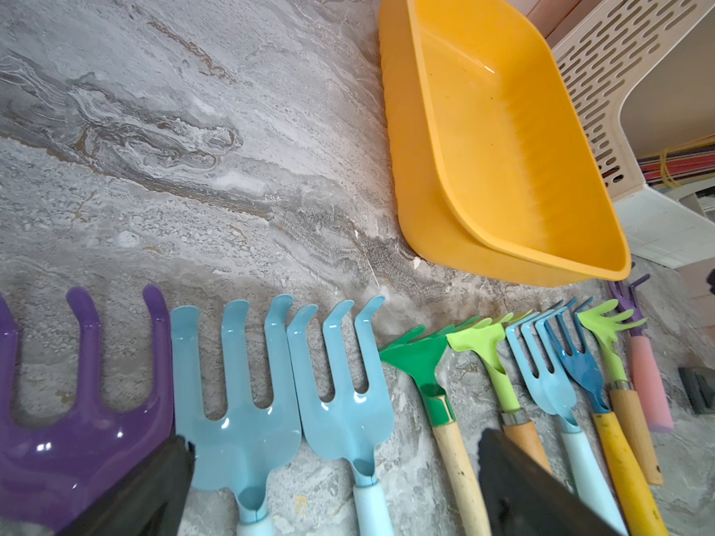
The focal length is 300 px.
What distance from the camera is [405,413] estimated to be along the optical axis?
0.699 ft

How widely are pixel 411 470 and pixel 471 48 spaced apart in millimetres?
477

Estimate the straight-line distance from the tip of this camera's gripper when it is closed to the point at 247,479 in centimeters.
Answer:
8.7

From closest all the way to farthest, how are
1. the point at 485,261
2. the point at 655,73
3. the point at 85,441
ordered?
1. the point at 85,441
2. the point at 485,261
3. the point at 655,73

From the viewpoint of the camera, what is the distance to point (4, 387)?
0.12 m

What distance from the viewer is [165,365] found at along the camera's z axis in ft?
0.49

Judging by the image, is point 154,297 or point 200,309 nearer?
point 154,297

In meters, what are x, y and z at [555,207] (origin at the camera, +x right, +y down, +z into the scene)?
(0.218, -0.062, 0.355)

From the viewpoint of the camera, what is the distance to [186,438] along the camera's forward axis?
0.462ft

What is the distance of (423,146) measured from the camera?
22.4 cm

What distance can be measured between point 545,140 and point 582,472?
0.33 meters

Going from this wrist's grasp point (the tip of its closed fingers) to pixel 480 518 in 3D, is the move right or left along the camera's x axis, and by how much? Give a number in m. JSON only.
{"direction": "right", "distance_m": 0.083}

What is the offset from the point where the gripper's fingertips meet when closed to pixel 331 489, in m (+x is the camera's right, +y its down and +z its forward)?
(-0.008, 0.069, 0.078)

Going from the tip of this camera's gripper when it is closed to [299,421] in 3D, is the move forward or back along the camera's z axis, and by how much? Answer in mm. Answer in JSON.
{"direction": "forward", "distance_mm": 76}

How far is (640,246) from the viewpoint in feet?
1.55

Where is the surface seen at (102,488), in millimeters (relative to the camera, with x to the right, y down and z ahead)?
(-110, 89, 118)

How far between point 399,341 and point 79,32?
298mm

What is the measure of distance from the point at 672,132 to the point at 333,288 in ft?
1.37

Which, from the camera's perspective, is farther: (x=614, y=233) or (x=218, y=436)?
(x=614, y=233)

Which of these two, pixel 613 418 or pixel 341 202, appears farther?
pixel 613 418

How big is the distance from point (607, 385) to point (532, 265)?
0.643 feet

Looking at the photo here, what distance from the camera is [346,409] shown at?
186 millimetres

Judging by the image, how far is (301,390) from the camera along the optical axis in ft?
0.58

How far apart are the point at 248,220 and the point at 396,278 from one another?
12.3 cm

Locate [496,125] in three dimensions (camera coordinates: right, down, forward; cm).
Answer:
(18.0, -17.5, 41.6)

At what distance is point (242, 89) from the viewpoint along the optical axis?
0.24 m

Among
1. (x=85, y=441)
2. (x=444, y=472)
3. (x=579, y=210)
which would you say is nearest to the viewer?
(x=85, y=441)
